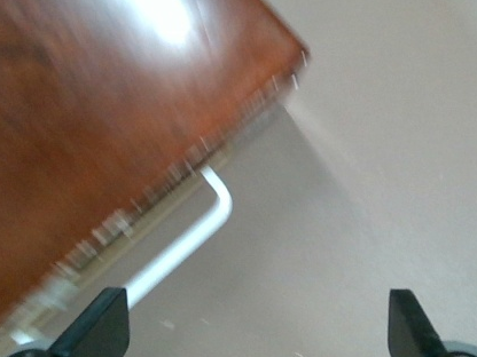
To bring the tool in line with the handle near x=188, y=240, nudge it left.
To land the fingertips on the box near x=52, y=71, translate the gripper 11.8 cm to the left, 9.5 cm up and 8.8 cm forward.
Looking down the gripper's axis, the fingertips are behind the handle near x=188, y=240 by 27.9 cm.
